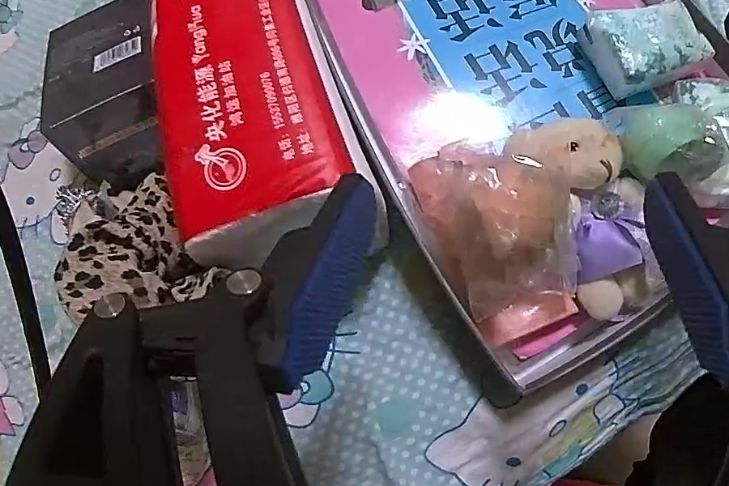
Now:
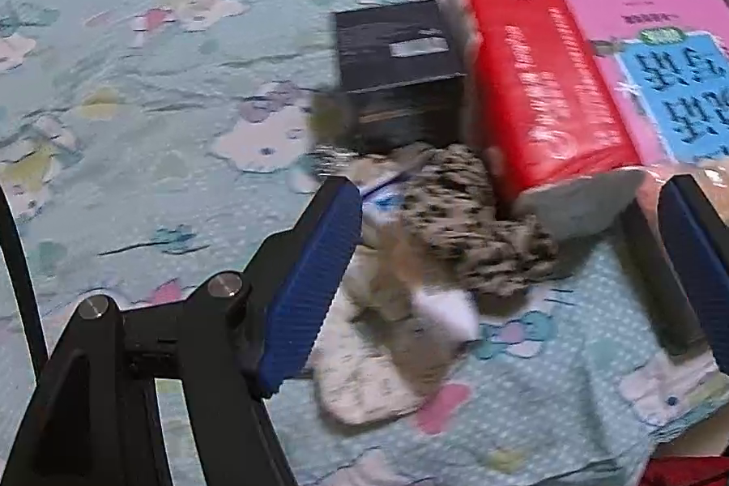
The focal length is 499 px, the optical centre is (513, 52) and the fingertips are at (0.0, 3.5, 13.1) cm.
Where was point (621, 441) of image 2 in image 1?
out of view
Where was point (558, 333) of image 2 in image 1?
[336, 393]
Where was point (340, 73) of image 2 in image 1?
[46, 104]
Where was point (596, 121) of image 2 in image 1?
[282, 123]
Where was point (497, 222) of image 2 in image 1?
[168, 283]
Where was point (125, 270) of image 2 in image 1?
out of view
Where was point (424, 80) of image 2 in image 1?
[113, 97]
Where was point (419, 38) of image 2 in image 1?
[122, 42]
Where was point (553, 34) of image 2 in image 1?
[250, 4]
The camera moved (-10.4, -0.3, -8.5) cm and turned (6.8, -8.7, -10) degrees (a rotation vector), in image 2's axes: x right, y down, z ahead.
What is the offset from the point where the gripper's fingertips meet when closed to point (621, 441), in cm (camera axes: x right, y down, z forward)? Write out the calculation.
Same point in image 1: out of view, so can't triangulate
Depth ~ 20.5 cm
Right of the camera ~ 5.9 cm
Down from the camera ~ 21.2 cm
Offset = (right, down, depth) - fingertips = (5.9, 21.2, 20.5) - (0.0, 3.5, 13.1) = (5.9, 17.7, 7.4) cm
Between the fingers? no
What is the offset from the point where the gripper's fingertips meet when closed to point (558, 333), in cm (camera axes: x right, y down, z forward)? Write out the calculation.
Same point in image 1: (336, 393)
Lens distortion: too large to triangulate
Depth ~ 24.9 cm
Right of the camera ~ 2.5 cm
Down from the camera ~ 15.9 cm
Offset = (right, down, depth) - fingertips = (2.5, 15.9, 24.9) - (0.0, 3.5, 13.1) = (2.5, 12.4, 11.8) cm
Between the fingers? no
